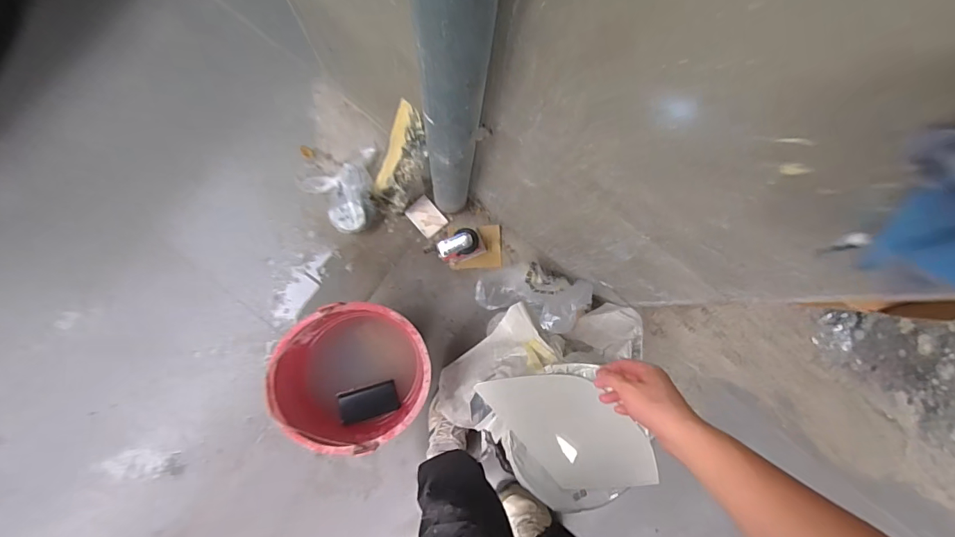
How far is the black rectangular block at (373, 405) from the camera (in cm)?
104.8
